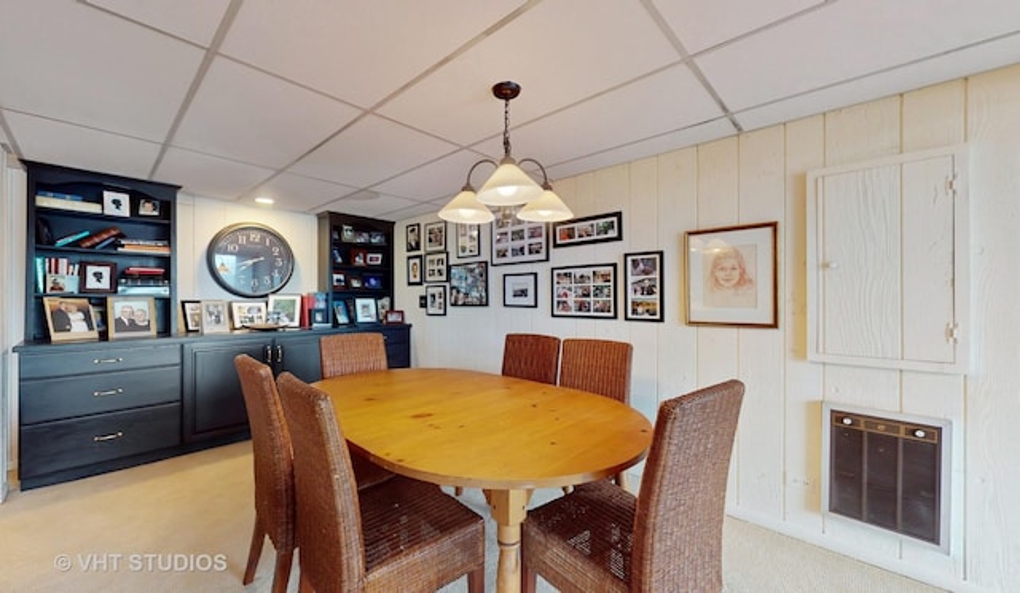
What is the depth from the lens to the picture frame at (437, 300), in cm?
420.3
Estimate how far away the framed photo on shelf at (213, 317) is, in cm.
357.4
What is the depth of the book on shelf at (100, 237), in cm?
306.4
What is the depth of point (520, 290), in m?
3.377
